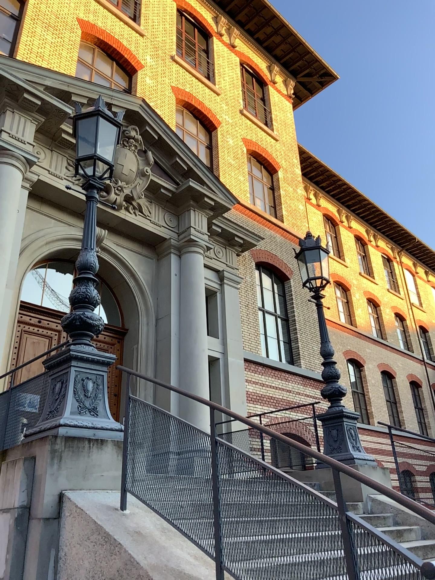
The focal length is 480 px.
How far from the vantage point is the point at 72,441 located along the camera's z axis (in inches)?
145

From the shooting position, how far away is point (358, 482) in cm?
193

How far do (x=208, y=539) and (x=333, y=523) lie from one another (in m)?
0.97

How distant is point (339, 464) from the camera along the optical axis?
2.01 m

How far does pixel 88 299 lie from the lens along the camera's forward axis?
461cm

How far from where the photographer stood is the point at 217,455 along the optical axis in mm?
2816

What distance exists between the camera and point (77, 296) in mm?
4660

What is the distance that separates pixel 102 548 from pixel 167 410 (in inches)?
36.0

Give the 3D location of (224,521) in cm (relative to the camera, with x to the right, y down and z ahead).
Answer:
(4, 131, 266)

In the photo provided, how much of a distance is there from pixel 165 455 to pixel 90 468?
2.59ft

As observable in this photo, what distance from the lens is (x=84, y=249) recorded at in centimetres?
477

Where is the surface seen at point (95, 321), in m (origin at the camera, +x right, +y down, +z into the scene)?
(-1.14, 0.35, 4.51)

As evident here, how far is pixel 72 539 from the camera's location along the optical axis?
317cm

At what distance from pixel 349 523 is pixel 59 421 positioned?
2587 millimetres

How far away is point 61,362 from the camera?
14.5 ft

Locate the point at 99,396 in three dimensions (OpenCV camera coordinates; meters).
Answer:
(-1.00, 0.97, 4.13)
